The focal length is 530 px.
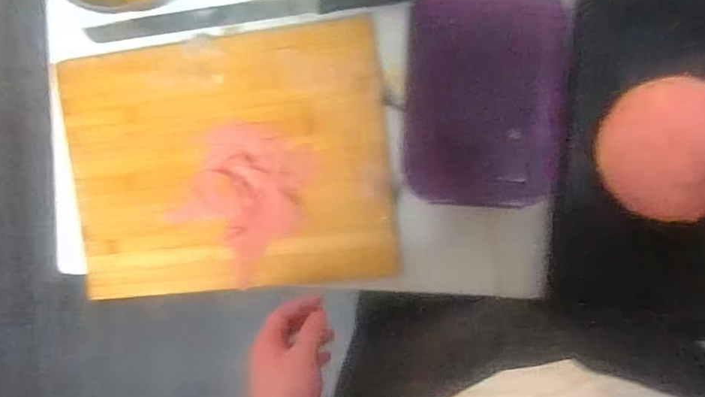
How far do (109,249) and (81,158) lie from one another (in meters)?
0.118

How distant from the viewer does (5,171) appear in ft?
5.989

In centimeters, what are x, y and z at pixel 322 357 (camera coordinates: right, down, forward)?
(-3.3, 17.6, 59.4)

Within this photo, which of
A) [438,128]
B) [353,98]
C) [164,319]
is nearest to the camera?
[438,128]

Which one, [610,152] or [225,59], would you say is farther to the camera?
[225,59]

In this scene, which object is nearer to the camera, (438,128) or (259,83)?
(438,128)

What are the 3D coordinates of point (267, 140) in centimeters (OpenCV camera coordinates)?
(-9.9, -6.8, 62.5)

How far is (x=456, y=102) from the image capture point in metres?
0.519

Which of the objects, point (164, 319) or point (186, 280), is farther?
point (164, 319)

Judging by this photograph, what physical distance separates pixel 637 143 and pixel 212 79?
47.8cm

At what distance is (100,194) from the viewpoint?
0.671 metres

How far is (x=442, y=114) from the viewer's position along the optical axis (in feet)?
1.718

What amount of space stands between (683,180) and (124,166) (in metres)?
0.638

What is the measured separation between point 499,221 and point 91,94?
20.16 inches

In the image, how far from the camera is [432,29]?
498mm

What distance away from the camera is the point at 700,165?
53.6 centimetres

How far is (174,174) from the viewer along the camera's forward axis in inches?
25.81

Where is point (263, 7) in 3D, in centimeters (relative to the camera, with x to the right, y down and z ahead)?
(-10.6, -22.7, 63.1)

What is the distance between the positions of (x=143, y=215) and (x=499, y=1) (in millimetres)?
480

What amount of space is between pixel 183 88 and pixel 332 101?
0.182 metres

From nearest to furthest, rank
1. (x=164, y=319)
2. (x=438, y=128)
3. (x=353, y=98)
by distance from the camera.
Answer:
1. (x=438, y=128)
2. (x=353, y=98)
3. (x=164, y=319)

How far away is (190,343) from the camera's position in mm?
1995

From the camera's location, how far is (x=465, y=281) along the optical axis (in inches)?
24.39
